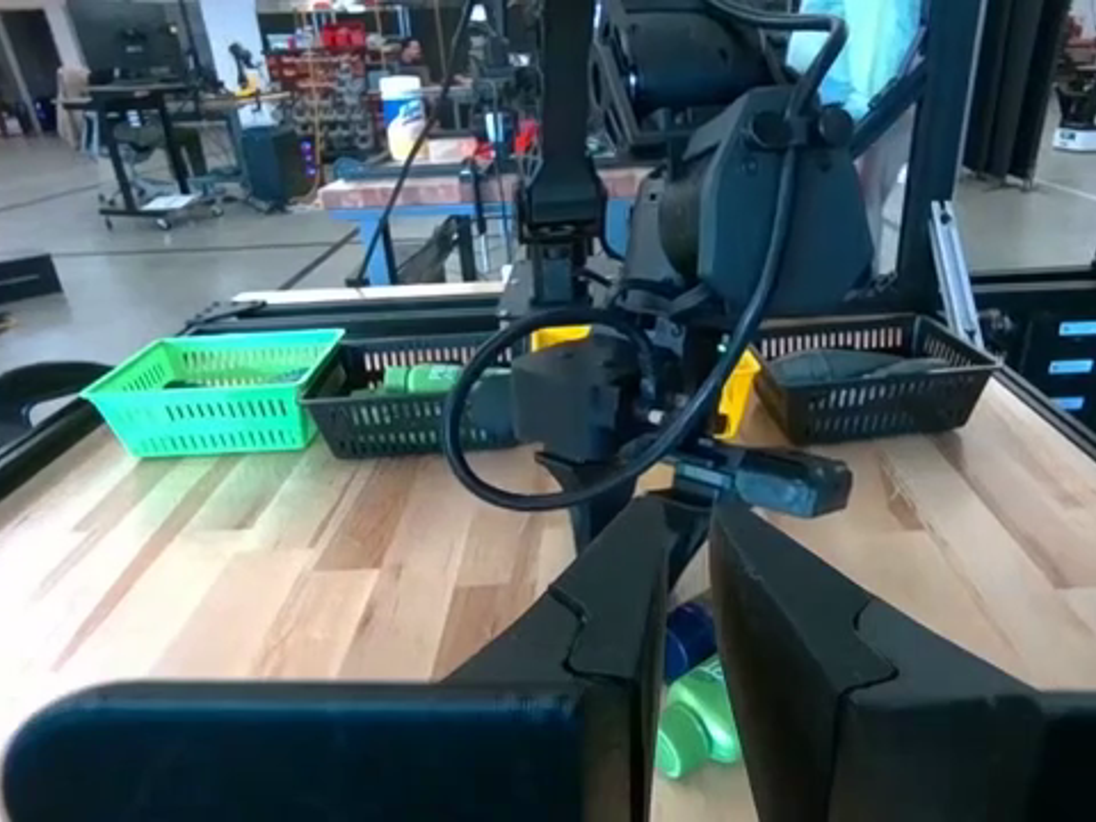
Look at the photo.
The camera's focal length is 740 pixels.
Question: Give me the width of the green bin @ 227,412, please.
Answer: Approx. 5.7 inches

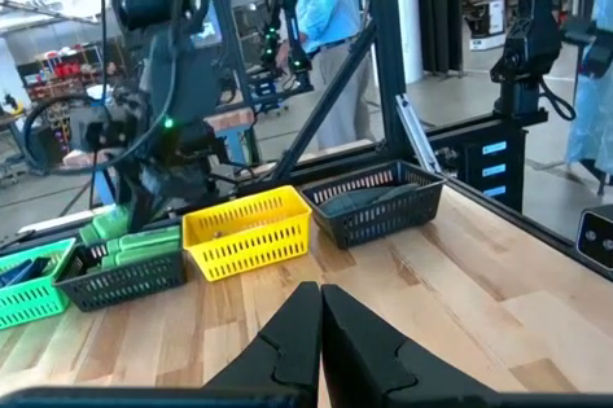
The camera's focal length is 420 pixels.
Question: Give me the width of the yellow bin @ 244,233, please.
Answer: Approx. 5.6 inches

